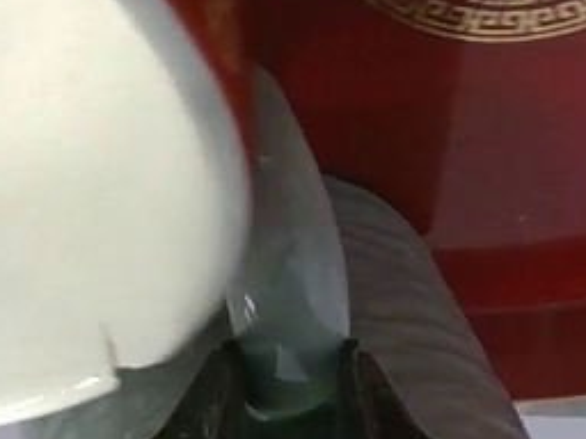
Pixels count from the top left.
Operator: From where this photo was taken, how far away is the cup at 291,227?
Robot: ~128mm
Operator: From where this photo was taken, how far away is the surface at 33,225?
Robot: ~129mm
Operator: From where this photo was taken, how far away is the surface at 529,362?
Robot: ~265mm
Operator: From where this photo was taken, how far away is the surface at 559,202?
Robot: ~237mm
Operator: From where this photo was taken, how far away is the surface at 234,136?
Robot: ~88mm
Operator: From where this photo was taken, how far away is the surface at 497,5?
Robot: ~182mm
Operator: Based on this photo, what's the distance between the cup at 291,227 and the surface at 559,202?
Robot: ~127mm
